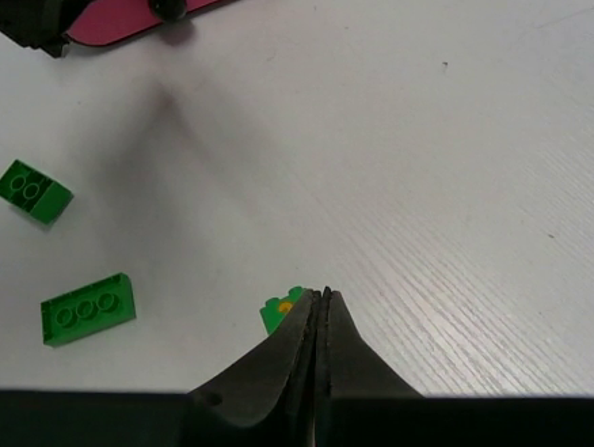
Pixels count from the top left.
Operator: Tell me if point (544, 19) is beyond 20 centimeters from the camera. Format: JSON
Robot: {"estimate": true}
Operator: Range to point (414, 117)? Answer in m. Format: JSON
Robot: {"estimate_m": 0.381}
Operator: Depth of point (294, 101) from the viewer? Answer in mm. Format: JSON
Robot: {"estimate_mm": 415}
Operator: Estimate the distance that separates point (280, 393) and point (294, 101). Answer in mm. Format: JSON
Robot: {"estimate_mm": 357}
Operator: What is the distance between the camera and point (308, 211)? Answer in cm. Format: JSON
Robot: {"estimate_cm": 37.4}
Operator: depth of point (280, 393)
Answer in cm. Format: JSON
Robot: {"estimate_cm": 7.9}
